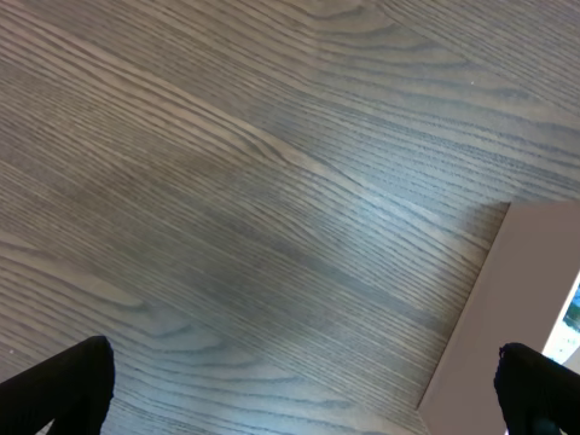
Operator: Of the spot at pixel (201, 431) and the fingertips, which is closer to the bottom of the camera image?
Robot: The spot at pixel (201, 431) is closer to the bottom edge than the fingertips.
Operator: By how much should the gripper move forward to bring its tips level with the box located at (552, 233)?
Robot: Something like 14.7 cm.
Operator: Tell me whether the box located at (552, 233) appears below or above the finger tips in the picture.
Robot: The box located at (552, 233) appears above the finger tips in the picture.
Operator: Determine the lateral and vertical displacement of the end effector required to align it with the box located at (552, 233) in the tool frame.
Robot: The gripper should go 15.4 cm to the right and 4.5 cm down.
